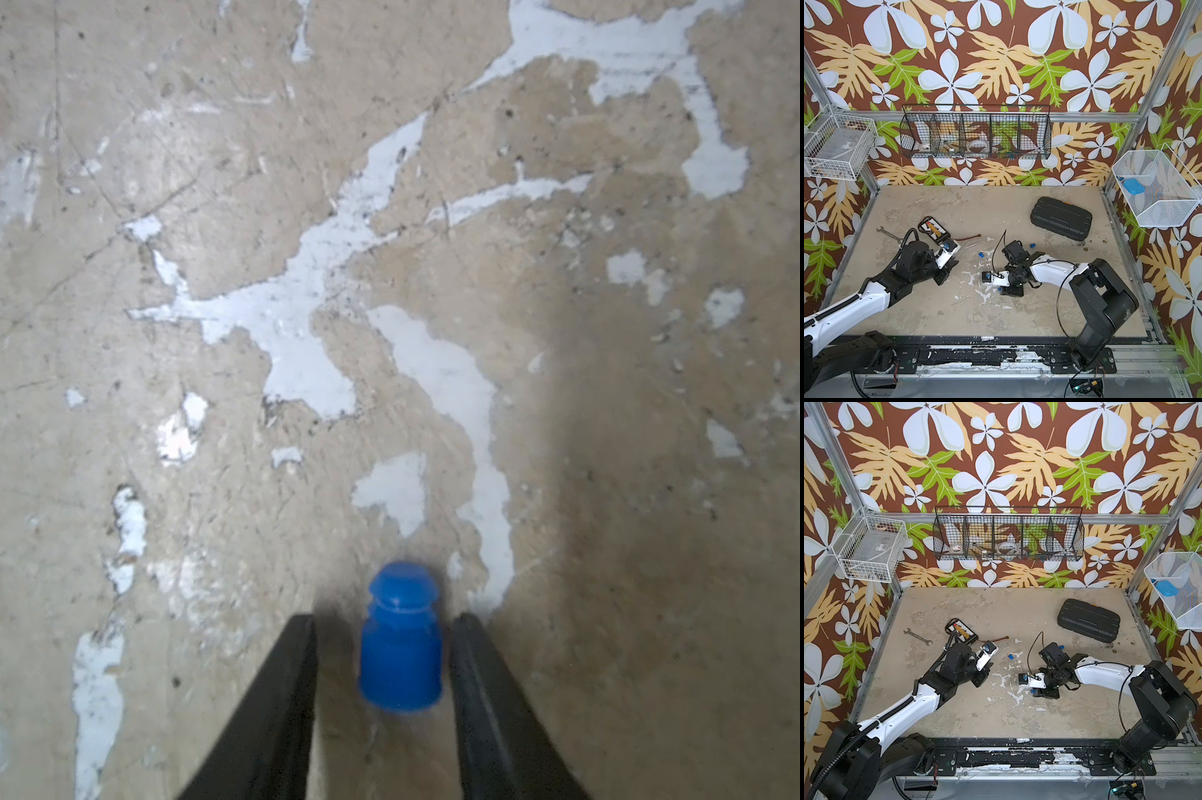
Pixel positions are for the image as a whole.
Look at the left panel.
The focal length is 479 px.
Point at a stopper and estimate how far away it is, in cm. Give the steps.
Position in the image: (401, 648)
Opposite edges: (361, 635), (441, 638)
Size in pixels = √((441 - 361)² + (638 - 635)²) = 80 px
Physical size ≈ 1.5 cm
Distance from the camera = focal length · physical size / size in pixels = 479 · 1.5 / 80 = 9.0 cm
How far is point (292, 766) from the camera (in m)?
0.078
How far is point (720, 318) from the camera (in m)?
0.100
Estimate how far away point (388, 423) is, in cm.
10.0
